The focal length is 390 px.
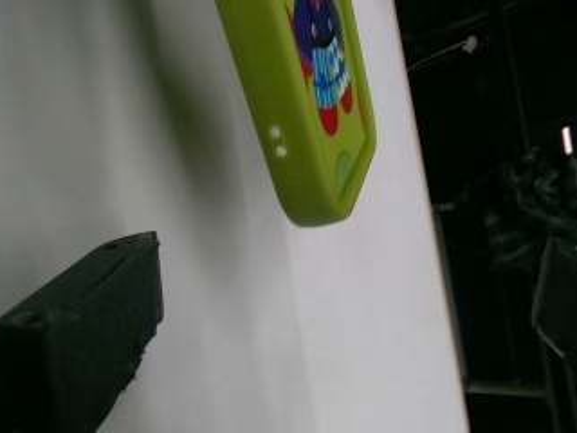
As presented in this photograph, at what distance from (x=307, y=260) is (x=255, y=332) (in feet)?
0.19

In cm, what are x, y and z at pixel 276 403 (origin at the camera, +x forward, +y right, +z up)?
(17.8, -0.5, -8.5)

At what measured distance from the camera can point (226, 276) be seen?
0.16 m

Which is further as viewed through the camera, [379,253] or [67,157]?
[379,253]

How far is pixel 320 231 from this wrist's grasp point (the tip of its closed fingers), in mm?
123

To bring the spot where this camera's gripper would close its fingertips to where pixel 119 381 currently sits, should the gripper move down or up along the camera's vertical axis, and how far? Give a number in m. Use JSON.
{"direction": "down", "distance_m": 0.024}

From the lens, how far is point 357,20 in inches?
13.96

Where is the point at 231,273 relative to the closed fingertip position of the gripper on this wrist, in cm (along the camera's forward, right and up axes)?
(5.5, -3.8, -1.7)

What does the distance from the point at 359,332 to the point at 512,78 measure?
1.12 m

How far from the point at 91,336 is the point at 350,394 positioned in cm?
20.5

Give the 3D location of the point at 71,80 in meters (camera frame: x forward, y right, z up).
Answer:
(0.122, -0.066, 0.042)

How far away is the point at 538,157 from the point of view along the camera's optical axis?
980 millimetres

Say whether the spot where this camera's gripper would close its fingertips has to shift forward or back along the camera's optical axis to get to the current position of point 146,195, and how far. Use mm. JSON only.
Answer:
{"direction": "forward", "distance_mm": 27}

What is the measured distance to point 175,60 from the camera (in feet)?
0.52

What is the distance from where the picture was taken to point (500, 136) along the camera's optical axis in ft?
4.11

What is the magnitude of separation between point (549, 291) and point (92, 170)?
128 millimetres

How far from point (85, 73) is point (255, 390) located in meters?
0.14

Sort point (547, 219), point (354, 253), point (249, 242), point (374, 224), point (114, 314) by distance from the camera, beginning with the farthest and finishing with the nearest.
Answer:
point (547, 219) → point (374, 224) → point (354, 253) → point (249, 242) → point (114, 314)

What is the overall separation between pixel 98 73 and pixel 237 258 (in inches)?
3.41

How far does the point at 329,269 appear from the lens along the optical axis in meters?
0.24

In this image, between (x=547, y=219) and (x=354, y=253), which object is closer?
(x=354, y=253)

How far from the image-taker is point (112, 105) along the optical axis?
13.3 cm

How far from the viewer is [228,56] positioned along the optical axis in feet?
0.61

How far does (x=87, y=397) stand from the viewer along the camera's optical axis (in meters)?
0.06

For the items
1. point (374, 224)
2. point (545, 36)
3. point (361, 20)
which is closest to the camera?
point (374, 224)

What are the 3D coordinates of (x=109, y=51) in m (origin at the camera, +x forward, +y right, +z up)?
(0.135, -0.060, 0.056)

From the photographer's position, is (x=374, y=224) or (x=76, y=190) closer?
(x=76, y=190)
